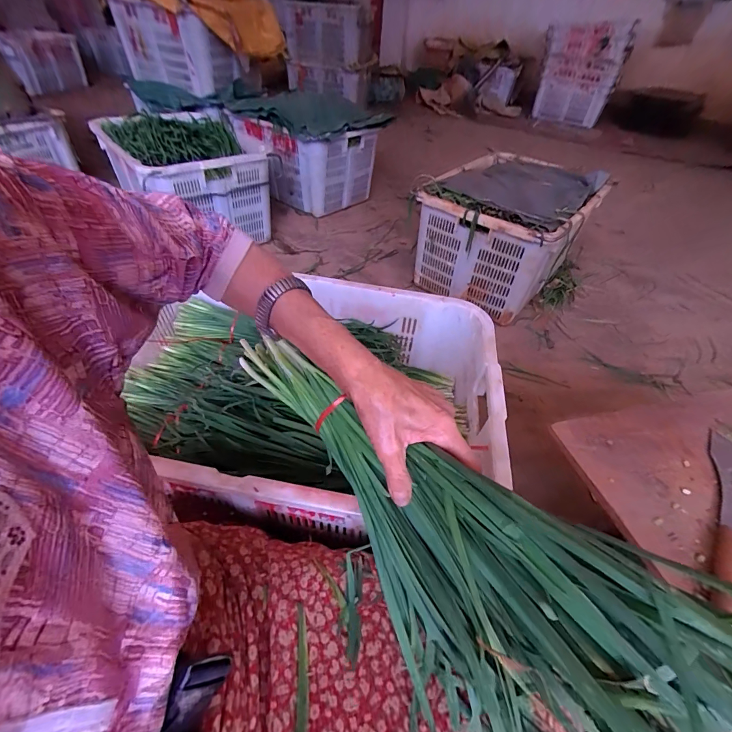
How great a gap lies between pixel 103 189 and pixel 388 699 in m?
0.47

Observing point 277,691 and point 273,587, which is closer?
point 277,691

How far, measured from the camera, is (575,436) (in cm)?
51.3

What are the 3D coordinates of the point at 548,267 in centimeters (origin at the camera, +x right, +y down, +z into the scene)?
(56.8, -30.5, 117.0)

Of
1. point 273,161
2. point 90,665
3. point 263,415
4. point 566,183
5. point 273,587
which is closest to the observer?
point 90,665

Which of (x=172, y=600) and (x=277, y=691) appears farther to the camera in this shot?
(x=277, y=691)

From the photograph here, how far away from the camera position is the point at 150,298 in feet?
0.98

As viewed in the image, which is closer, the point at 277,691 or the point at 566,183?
the point at 277,691

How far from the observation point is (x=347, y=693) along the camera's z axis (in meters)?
0.34

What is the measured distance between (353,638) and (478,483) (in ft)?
0.83

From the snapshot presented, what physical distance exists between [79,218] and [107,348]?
0.08 m

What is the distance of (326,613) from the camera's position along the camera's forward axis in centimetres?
40.1

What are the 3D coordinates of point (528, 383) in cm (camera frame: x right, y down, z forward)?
(48.0, 5.3, 111.2)

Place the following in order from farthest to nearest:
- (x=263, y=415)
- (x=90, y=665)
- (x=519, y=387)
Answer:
1. (x=519, y=387)
2. (x=263, y=415)
3. (x=90, y=665)

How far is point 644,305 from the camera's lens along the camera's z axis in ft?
4.81

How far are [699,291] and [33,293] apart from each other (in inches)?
83.11

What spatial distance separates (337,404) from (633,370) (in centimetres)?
119.5

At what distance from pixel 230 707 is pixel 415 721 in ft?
0.51

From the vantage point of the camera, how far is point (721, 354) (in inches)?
52.19

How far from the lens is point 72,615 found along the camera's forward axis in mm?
167

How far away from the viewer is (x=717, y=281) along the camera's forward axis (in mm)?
1641

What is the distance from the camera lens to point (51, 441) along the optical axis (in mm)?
183

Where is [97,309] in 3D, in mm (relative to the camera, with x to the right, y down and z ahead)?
(-159, -34, 223)
